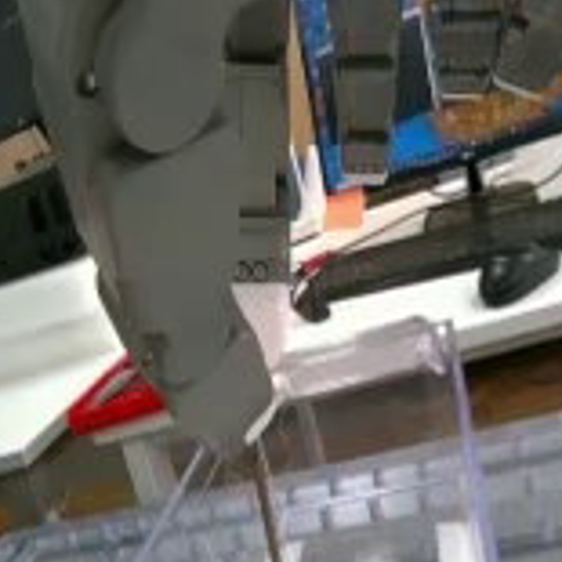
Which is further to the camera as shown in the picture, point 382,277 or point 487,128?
point 487,128

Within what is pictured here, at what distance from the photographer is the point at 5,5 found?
1091 millimetres

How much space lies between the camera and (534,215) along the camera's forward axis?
70.3 centimetres

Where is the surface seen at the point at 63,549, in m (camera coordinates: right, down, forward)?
(-0.131, 0.122, 0.318)

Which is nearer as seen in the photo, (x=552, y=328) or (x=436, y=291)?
(x=552, y=328)

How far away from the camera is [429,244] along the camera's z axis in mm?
765

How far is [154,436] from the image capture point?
65.8 cm

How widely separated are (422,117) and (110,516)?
72.6cm

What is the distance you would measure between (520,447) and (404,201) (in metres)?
0.962

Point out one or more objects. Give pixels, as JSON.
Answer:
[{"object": "clear container", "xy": [469, 455]}]

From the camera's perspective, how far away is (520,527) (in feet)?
0.660

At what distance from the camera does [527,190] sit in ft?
2.769

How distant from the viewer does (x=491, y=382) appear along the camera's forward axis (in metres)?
1.800

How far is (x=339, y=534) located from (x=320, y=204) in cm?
109.9

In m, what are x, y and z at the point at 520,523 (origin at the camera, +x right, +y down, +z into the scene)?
(0.101, 0.077, 0.202)

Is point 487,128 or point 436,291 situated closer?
point 436,291

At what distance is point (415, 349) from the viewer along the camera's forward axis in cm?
23.1

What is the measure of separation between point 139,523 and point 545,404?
160.8 cm
